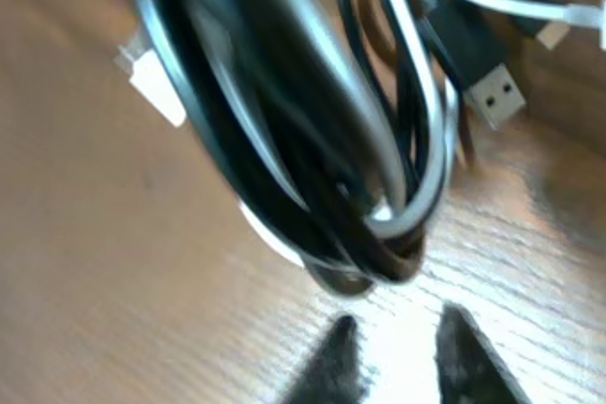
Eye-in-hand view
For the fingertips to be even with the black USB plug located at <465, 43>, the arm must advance 6.4 centimeters.
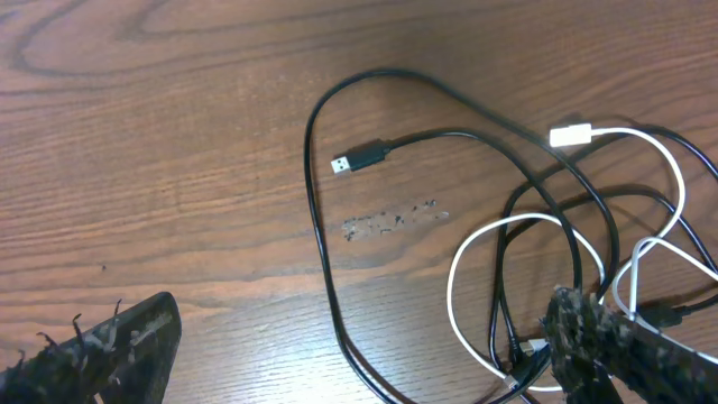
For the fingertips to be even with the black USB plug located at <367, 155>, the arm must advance 19.9 centimeters.
